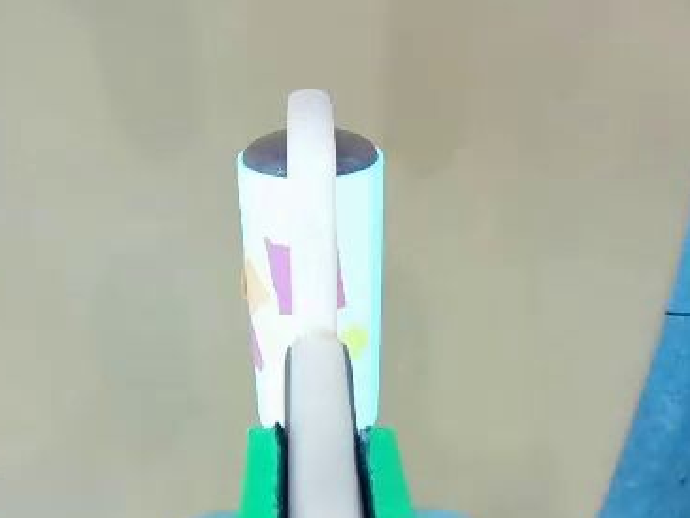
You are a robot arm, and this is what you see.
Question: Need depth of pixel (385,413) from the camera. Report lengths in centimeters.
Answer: 41.2 cm.

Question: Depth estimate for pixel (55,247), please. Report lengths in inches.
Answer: 14.9 in.

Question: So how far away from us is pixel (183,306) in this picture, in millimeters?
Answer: 390 mm.

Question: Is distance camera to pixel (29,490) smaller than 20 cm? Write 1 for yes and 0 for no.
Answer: 0

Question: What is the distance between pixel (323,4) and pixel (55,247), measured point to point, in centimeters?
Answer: 20.6 cm.

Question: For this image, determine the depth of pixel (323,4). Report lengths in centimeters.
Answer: 33.1 cm.

